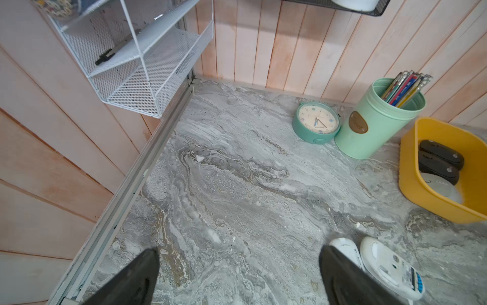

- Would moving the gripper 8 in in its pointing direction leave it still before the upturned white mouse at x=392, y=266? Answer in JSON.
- {"answer": false}
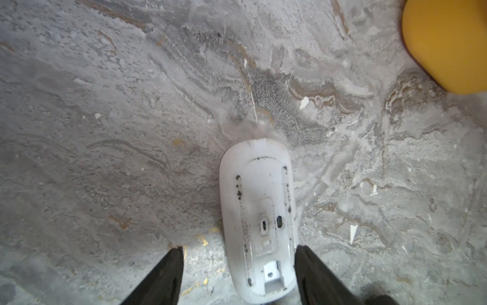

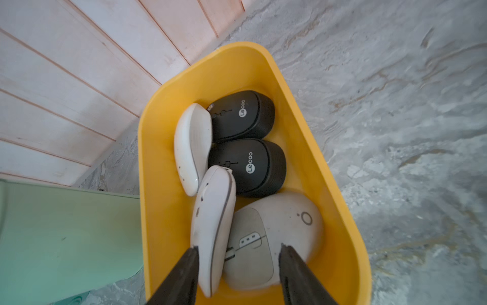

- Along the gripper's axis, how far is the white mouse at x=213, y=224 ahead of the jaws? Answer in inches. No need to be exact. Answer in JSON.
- {"answer_in": 1}
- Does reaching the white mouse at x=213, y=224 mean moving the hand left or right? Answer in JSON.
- {"answer": "left"}
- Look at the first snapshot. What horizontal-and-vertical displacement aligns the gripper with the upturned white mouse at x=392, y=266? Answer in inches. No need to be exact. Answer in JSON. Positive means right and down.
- {"right_in": 11, "down_in": 8}
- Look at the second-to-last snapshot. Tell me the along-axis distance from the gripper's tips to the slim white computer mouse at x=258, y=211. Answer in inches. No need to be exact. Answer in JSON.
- {"answer_in": 1}
